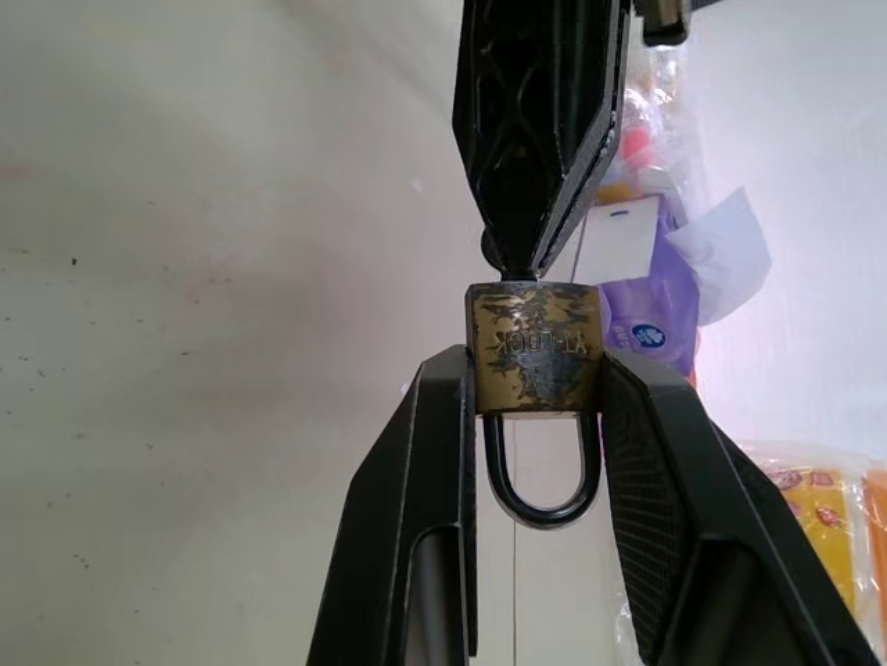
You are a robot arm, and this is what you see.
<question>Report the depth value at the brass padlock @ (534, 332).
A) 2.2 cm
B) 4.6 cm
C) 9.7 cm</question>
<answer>C</answer>
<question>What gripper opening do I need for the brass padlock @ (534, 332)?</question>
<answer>2.3 cm</answer>
